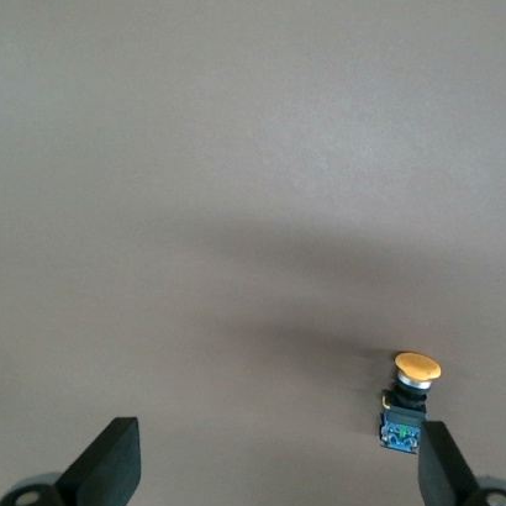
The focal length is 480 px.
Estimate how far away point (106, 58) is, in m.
0.400
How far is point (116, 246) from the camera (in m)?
0.426
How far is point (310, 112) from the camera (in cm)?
39.4
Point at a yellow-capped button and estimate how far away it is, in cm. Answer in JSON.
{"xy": [417, 367], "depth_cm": 40.2}
